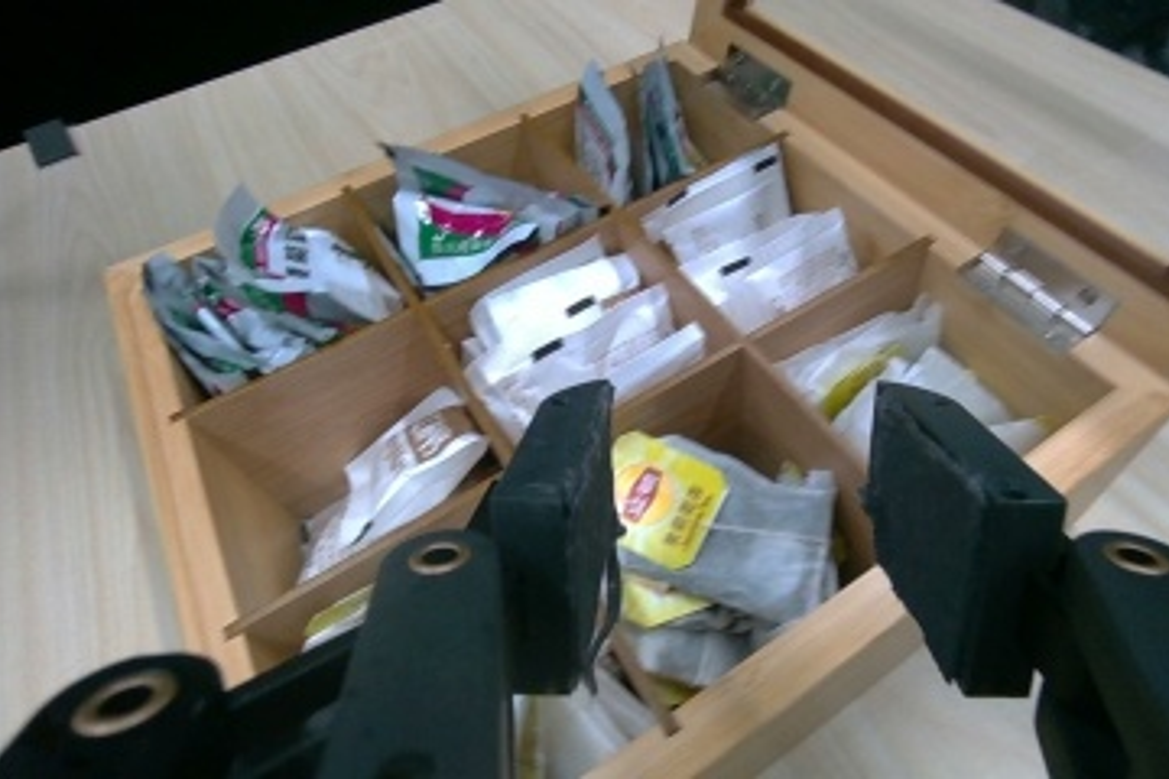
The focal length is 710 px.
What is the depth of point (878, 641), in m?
0.150
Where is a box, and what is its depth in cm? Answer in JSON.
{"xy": [1095, 329], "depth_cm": 19.1}
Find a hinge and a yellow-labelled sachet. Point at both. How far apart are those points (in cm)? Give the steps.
Hinge: pixel (1056, 303), depth ≈ 19.6 cm
Yellow-labelled sachet: pixel (670, 485), depth ≈ 18.1 cm
Gap across the image ≈ 11.8 cm
Depth gap = 19.6 - 18.1 = 1.5 cm
Distance = √(gap across the image² + depth gap²) = √(11.8² + 1.5²) = 11.9 cm
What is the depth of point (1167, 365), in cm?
18.0
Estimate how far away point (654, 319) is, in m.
0.219
